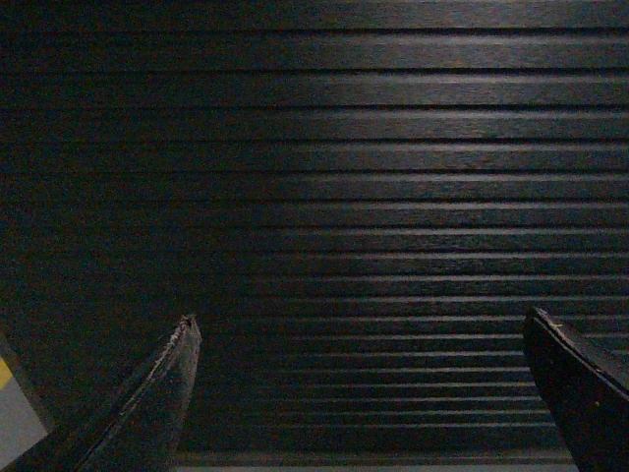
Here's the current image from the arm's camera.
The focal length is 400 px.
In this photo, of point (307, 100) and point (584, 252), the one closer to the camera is point (307, 100).
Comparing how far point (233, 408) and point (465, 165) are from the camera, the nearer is point (465, 165).
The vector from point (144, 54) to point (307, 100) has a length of 4.2 in.
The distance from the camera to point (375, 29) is 9.5 in.
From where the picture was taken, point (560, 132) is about 10.8 in away.
